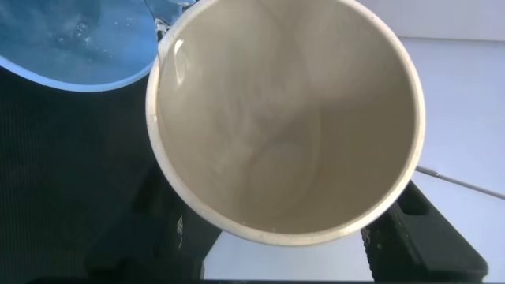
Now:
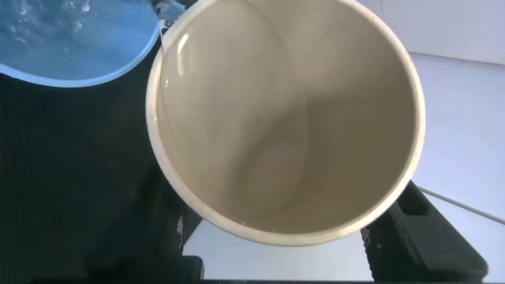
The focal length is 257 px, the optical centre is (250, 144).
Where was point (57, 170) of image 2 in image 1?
[87, 178]
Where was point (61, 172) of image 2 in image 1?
[91, 179]
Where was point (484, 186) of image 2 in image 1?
out of view
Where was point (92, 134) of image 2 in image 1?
[118, 141]
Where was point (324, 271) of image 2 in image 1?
[356, 272]
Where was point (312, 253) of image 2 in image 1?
[342, 253]
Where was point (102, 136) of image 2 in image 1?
[127, 142]
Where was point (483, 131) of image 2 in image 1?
out of view
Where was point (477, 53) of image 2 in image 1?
out of view
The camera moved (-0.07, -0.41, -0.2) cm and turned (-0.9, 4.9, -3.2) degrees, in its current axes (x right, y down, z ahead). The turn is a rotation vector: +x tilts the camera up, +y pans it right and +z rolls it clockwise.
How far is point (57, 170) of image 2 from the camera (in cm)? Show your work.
In image 1: (87, 178)
Lens distortion: small
Without the rotation = (87, 178) rotated by (0.9, -4.9, 3.2) degrees = (53, 166)
Disparity in x = 53 − 57 = -4 px, too small to triangulate
Estimated depth ≈ 19.7 cm
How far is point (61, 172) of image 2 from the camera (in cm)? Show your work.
In image 1: (91, 179)
Lens distortion: small
Without the rotation = (91, 179) rotated by (0.9, -4.9, 3.2) degrees = (57, 167)
Disparity in y = 167 − 172 = -5 px, too small to triangulate
Estimated depth ≈ 20.0 cm
